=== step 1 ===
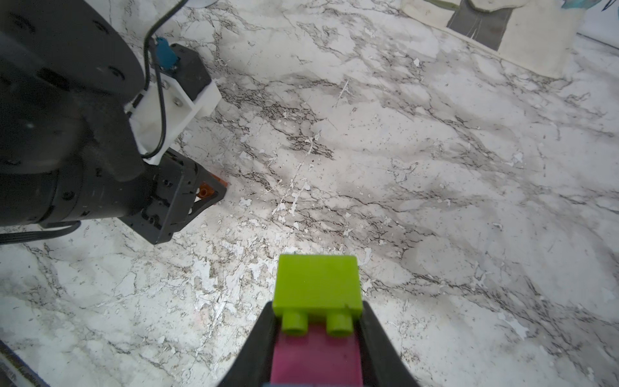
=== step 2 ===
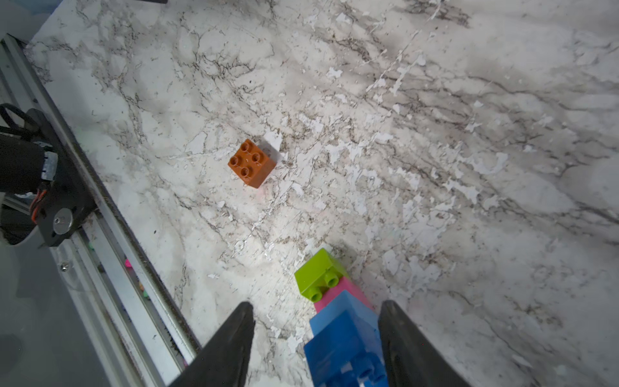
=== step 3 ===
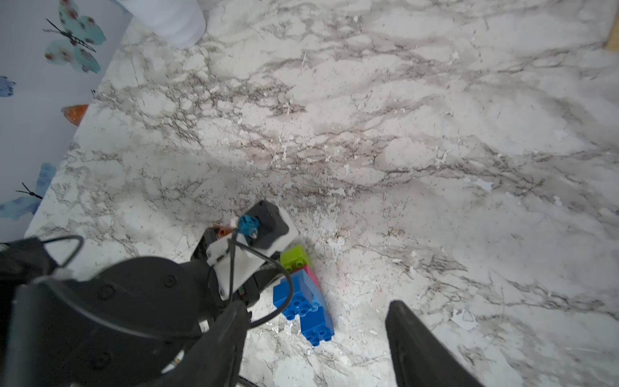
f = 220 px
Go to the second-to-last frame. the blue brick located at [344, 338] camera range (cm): 11.0
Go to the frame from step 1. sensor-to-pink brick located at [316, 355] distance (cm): 7.5
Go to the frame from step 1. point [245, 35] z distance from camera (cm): 33.7
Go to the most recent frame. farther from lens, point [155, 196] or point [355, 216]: point [155, 196]
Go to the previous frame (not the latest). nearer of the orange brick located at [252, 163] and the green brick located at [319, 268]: green brick
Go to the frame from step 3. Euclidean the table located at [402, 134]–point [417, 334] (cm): 28.9
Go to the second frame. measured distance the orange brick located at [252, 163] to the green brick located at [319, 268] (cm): 10.9
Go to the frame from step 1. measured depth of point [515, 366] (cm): 23.0
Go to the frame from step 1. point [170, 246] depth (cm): 27.1
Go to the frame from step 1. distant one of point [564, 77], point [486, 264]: point [564, 77]
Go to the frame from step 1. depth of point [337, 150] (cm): 29.0
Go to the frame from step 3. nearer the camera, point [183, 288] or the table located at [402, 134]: point [183, 288]
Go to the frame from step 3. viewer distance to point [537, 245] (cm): 24.9
